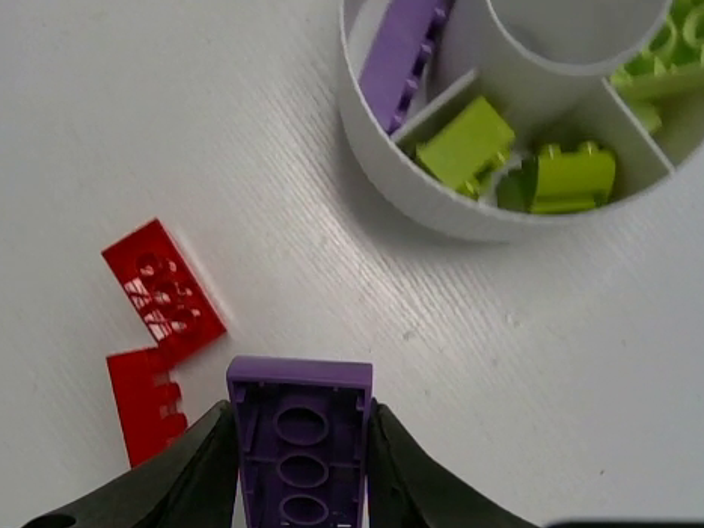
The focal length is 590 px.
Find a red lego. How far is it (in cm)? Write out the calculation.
Location: (149, 266)
Edges: (129, 236), (200, 348)
Apparent span = √((200 − 129)² + (348 − 236)²) = 133 px
Actual span ≈ 6.3 cm
Depth = focal length × actual span / apparent span = 590 × 6.3 / 133 = 27.9 cm
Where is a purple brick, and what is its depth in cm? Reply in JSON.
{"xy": [300, 409], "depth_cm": 13.8}
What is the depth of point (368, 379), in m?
0.130
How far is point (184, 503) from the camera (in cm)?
8.8
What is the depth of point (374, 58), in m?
0.239
